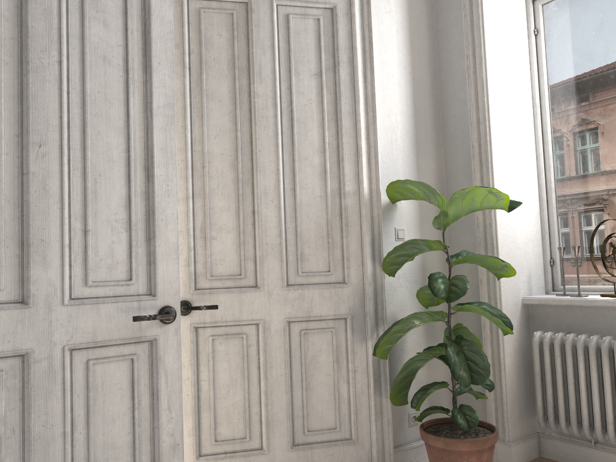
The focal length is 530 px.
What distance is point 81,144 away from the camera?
2190 millimetres

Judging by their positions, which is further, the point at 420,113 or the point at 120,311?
the point at 420,113

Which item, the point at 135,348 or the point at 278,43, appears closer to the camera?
the point at 135,348

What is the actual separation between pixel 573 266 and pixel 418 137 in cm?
123

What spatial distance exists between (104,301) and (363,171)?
61.1 inches

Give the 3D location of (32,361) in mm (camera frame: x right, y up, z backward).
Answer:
(-1035, -474, -2002)

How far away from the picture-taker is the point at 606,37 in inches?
123

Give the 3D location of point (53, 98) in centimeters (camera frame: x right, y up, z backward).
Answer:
(-101, 55, -212)

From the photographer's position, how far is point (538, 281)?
332 cm

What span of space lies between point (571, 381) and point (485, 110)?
159cm

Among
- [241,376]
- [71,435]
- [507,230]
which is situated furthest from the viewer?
[507,230]

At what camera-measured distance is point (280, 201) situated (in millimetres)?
2910

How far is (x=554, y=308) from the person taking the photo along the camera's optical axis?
3.11 metres

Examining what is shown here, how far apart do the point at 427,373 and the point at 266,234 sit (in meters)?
1.30

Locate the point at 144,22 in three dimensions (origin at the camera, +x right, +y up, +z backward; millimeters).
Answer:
(-733, 953, -2386)

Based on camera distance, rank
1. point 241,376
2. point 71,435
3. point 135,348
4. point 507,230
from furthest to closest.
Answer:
1. point 507,230
2. point 241,376
3. point 135,348
4. point 71,435

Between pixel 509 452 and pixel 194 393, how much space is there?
1.80m

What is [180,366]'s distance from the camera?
2343 mm

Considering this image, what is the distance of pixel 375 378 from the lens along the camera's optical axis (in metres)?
2.96

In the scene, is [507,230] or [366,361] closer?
[366,361]

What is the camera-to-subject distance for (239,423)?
280 cm

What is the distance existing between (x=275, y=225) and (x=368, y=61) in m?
1.10

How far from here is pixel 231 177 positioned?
9.48 feet
